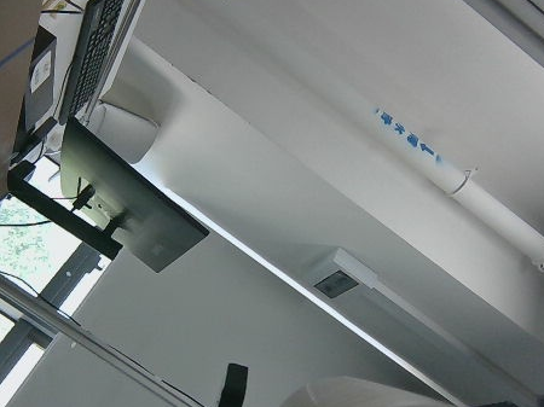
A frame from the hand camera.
Give me the range from the camera to point (348, 286). Round it.
9 ft, roughly.
Report the depth value at point (515, 231). Round it.
Somewhere near 9 ft.
Point (277, 120) vs point (80, 201): is the first one farther from the camera? Reply YES or NO.
YES
Given point (317, 69) and point (225, 397), return the one closer to the camera.
The closer one is point (225, 397).
In this picture, how far from the camera is point (397, 284)? Round it.
Looks like 9 ft.
So how far is point (225, 397) from point (348, 286)? Round it.
Just about 9 ft.
